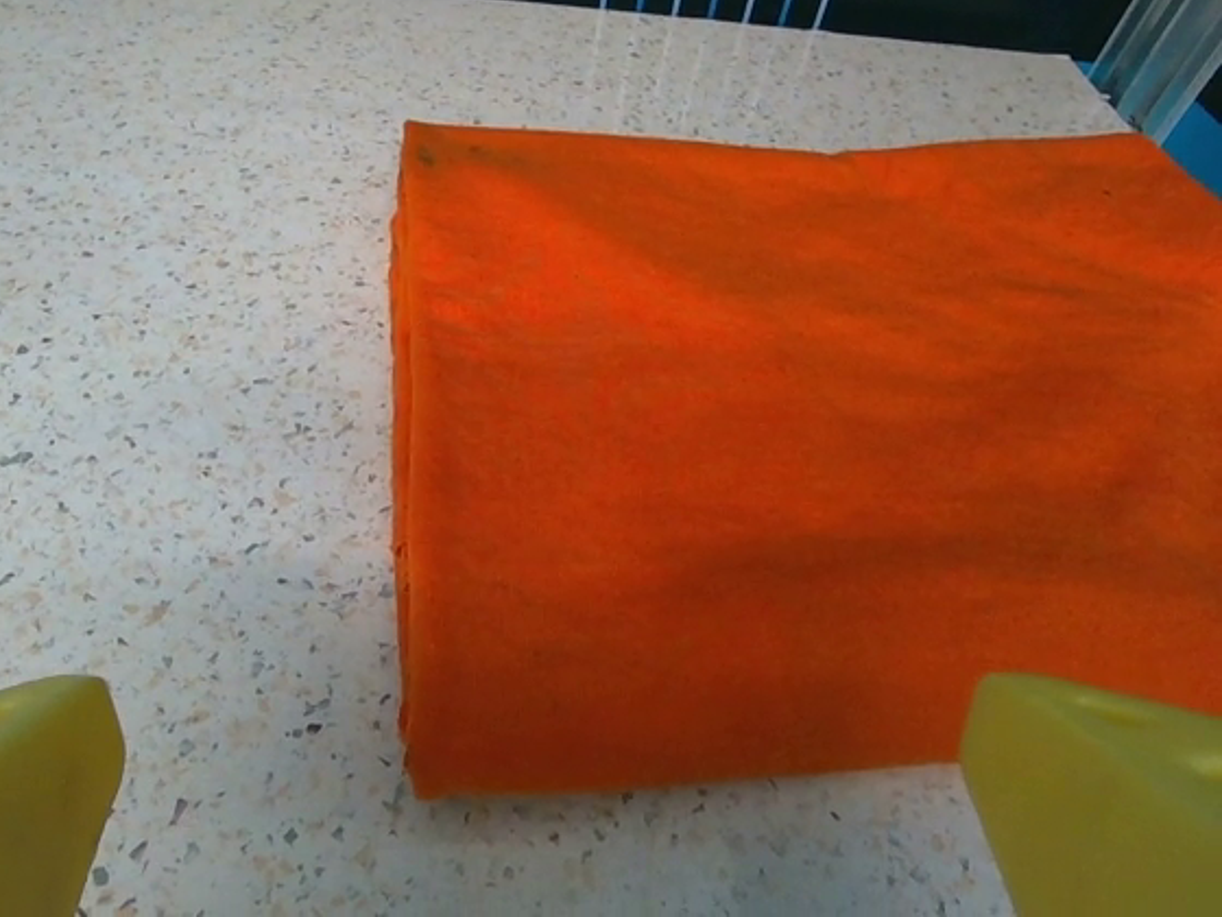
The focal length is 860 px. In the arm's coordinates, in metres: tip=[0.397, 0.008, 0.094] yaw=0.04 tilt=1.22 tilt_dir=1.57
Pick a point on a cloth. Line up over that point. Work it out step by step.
Cloth: at (782, 446)
Going straight down, the gripper lands at: (490, 910)
Error right in the image: about 0.070 m
Error up in the image: about 0.100 m
Image right, in the arm's axes = (cos(yaw), sin(yaw)) = (cos(0.04), sin(0.04)) = (0.999, 0.040)
Image up, in the arm's axes = (-sin(yaw), cos(yaw)) = (-0.040, 0.999)
Move = error right * image right + error up * image up = 0.070 * (0.999, 0.040) + 0.100 * (-0.040, 0.999) = (0.066, 0.103) m
Goal = tip + move = (0.397, 0.008) + (0.066, 0.103) = (0.463, 0.111) m
Length of the move = sqrt(0.066^2 + 0.103^2) = 0.122 m
Lined up already (within 0.02 m)? 0.122 >= 0.02, so no
